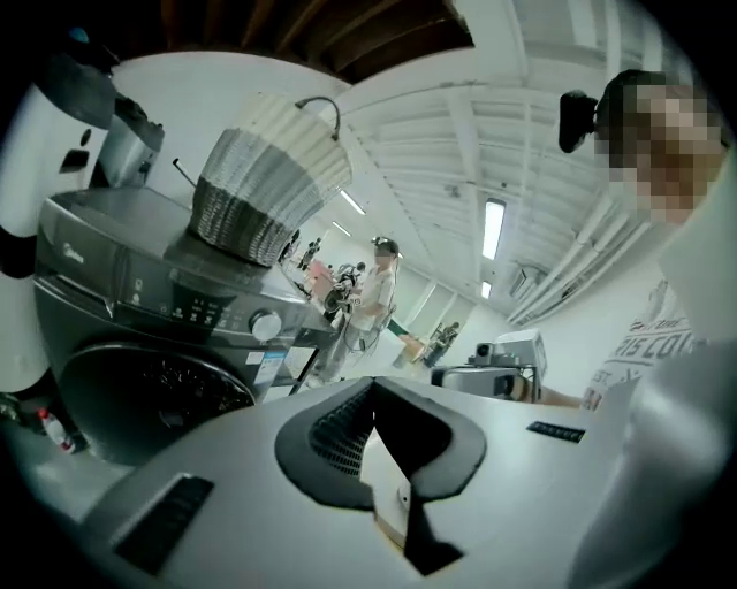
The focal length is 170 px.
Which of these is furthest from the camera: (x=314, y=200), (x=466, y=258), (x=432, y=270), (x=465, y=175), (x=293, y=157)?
(x=432, y=270)

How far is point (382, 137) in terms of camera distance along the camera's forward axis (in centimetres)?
176.9

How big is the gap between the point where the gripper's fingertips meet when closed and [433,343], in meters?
5.270

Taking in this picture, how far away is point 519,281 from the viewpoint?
2.384 metres

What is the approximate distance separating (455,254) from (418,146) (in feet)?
8.370

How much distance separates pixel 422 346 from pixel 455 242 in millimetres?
2581

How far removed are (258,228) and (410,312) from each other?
563.0 centimetres

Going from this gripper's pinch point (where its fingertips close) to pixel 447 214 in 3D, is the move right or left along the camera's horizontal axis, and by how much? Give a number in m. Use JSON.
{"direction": "right", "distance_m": 1.251}

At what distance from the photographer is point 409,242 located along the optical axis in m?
4.730

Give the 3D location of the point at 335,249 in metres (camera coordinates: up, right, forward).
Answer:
(1.510, -1.176, 5.903)

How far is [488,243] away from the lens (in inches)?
74.25

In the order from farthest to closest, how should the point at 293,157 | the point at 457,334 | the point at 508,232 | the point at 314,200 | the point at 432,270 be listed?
the point at 432,270
the point at 457,334
the point at 508,232
the point at 314,200
the point at 293,157

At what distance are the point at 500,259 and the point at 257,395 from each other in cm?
344.8

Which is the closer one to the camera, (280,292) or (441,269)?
(280,292)

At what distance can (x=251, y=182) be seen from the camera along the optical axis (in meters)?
0.325

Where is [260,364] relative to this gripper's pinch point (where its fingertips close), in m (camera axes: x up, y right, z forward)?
(-0.121, -0.271, 0.253)

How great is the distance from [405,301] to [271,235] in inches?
222.74

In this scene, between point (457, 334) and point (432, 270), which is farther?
point (432, 270)

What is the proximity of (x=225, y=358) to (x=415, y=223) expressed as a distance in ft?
12.633

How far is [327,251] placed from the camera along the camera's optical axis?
5.880 metres

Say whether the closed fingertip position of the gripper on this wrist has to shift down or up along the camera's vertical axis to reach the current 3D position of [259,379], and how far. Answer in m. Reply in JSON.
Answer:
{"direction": "down", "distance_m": 0.171}

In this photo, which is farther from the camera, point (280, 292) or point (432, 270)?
point (432, 270)

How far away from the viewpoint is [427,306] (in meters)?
5.581

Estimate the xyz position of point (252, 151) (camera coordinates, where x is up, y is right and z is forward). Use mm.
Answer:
(329, -271, 291)

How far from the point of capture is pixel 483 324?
454.6 centimetres

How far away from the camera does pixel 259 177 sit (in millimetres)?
329

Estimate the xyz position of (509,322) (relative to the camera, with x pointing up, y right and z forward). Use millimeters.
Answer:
(-891, 4078, 4223)
